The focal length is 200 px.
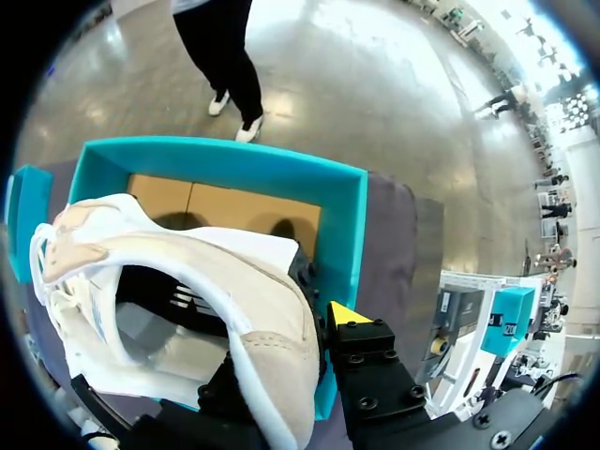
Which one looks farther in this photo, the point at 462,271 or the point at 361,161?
the point at 462,271

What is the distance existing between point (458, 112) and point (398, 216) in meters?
2.819

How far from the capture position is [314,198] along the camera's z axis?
278 mm

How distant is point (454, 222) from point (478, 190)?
76.7 centimetres

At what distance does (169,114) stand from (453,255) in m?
2.585

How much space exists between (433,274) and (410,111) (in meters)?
1.787

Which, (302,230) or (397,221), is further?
(397,221)

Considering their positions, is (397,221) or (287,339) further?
(397,221)

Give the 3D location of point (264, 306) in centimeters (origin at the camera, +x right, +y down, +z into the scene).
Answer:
(-1.9, 2.9, 7.2)

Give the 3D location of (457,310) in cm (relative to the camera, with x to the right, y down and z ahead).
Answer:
(74.1, 41.3, 75.8)

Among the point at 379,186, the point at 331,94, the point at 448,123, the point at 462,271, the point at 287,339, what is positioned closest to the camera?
the point at 287,339

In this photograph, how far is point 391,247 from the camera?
0.350 m

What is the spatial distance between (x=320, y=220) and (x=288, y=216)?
0.163ft

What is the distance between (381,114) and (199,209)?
162.0 cm

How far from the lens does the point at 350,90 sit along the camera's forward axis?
1.311 m

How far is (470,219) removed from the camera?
63.04 inches

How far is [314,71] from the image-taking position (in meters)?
1.240

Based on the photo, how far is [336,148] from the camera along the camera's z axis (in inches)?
48.38

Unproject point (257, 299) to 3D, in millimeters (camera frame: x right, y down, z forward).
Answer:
(-22, 27, 72)

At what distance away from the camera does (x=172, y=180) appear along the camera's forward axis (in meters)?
0.253

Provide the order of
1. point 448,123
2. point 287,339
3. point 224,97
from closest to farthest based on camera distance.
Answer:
1. point 287,339
2. point 224,97
3. point 448,123

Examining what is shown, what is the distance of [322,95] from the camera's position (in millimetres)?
1237

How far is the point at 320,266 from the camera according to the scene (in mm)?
274
